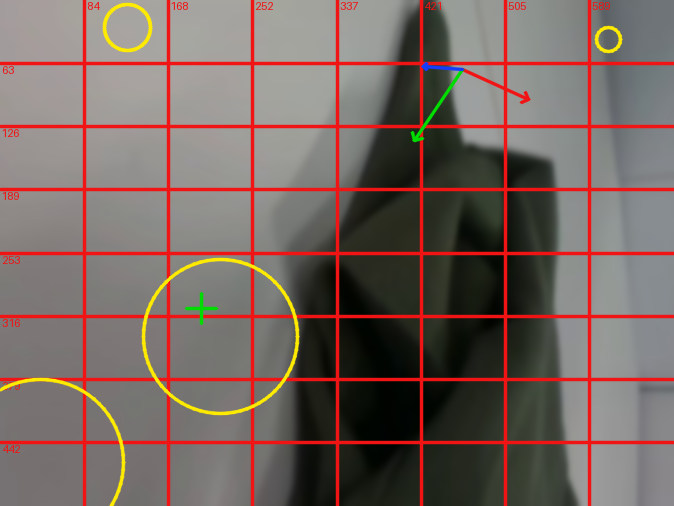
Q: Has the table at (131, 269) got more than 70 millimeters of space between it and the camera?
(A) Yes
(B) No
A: (A) Yes
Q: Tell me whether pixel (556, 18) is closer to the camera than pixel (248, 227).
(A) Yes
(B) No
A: (B) No
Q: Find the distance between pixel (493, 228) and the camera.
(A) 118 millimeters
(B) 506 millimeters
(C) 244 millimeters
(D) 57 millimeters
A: (C) 244 millimeters
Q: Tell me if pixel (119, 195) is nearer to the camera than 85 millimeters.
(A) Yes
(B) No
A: (B) No
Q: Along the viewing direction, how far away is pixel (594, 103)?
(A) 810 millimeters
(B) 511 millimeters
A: (A) 810 millimeters
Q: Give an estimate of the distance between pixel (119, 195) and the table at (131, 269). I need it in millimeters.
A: 12 millimeters
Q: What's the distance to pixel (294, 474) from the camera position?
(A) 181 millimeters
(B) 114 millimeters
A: (A) 181 millimeters
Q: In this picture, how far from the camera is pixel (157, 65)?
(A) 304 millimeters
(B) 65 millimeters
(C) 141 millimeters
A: (C) 141 millimeters
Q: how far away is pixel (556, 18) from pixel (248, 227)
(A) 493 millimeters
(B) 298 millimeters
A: (A) 493 millimeters
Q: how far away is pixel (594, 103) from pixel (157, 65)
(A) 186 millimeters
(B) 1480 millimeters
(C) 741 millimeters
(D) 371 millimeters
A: (C) 741 millimeters
